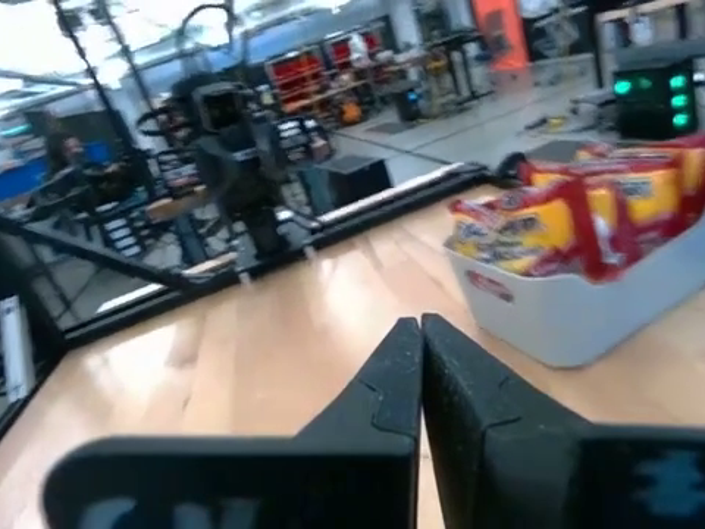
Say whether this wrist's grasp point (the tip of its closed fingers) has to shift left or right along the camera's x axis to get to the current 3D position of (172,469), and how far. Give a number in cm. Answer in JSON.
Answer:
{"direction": "left", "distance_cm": 2.8}

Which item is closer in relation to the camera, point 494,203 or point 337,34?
point 494,203

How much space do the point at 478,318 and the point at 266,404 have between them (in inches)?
7.97

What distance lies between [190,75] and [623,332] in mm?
559

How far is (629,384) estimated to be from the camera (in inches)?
11.91

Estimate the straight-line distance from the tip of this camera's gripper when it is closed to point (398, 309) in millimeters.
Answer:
397

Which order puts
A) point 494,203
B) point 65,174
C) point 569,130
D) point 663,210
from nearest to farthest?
point 663,210
point 494,203
point 65,174
point 569,130

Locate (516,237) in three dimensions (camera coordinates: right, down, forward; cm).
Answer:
(11.6, -1.9, 33.3)

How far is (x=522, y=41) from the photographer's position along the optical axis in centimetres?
490.2

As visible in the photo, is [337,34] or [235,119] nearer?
[235,119]

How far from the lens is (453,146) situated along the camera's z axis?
13.813ft

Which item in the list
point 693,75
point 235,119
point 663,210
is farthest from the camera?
point 693,75

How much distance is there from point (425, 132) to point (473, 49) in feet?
3.65

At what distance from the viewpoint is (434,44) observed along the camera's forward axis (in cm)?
508.9

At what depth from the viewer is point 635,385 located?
11.79 inches

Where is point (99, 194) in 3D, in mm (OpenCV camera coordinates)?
(-1188, -328, 2278)

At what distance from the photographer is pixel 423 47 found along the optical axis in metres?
5.10

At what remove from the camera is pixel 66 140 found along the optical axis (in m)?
3.27

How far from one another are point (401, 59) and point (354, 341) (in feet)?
17.12

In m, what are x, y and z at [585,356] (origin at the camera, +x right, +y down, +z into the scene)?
(0.164, 0.065, 0.330)

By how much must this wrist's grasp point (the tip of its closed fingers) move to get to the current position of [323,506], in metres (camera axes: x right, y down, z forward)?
(-0.017, 0.001, -0.071)

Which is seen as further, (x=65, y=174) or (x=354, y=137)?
(x=354, y=137)

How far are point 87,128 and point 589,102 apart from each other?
3.88 m

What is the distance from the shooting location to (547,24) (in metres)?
4.78

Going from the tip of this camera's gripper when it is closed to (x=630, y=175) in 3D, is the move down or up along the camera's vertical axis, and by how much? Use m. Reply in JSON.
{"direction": "up", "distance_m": 0.087}

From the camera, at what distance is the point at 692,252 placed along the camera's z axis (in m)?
0.34

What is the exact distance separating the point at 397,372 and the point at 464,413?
0.50 inches
